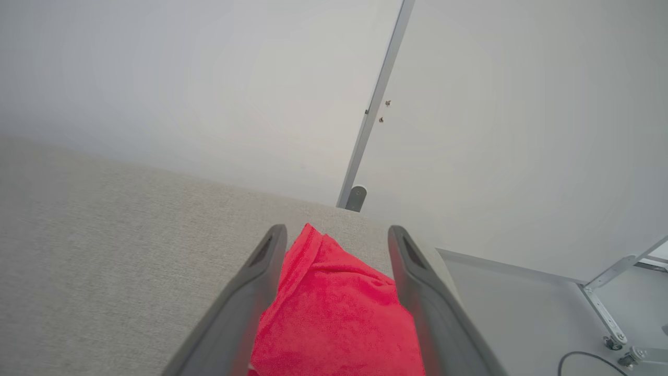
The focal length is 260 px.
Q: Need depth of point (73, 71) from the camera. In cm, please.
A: Approximately 46.0 centimeters.
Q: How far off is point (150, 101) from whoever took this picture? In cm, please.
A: Approximately 50.0 centimeters.
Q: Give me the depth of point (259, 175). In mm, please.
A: Approximately 613 millimeters.
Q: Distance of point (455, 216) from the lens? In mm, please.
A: Approximately 751 millimeters.
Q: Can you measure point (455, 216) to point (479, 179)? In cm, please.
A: Approximately 13.4 centimeters.
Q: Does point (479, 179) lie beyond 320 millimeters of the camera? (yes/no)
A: Yes.
